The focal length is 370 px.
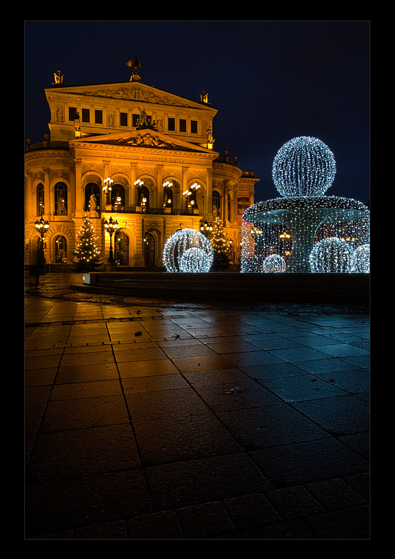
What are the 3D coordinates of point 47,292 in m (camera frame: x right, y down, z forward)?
(-6.08, 0.54, 15.09)

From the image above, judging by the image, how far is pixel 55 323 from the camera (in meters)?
7.50

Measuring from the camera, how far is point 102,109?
156 feet

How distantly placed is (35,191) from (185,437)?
48423 millimetres

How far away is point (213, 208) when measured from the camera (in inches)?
1999

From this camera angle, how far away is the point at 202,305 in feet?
34.0

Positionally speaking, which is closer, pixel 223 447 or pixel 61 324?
pixel 223 447

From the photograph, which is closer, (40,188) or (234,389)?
(234,389)

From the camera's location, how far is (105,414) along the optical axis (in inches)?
115

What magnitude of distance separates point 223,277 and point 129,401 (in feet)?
32.0

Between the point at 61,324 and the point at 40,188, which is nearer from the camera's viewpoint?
the point at 61,324

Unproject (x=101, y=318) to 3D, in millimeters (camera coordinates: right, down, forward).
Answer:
(-2078, 851, 8075)

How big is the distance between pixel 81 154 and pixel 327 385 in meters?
44.6

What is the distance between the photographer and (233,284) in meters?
11.9

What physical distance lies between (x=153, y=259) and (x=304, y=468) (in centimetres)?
4361

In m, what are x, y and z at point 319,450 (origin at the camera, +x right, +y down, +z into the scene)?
(0.76, 1.07, 2.33)

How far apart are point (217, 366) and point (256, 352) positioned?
86 centimetres

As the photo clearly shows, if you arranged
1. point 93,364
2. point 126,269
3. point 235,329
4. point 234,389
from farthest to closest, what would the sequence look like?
point 126,269 → point 235,329 → point 93,364 → point 234,389

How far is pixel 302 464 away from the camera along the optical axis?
216cm

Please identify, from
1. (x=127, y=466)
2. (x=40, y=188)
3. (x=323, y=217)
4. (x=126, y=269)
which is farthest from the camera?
(x=40, y=188)

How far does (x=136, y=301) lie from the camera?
11.6 metres

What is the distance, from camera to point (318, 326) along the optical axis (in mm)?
6766

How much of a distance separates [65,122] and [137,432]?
5193 centimetres
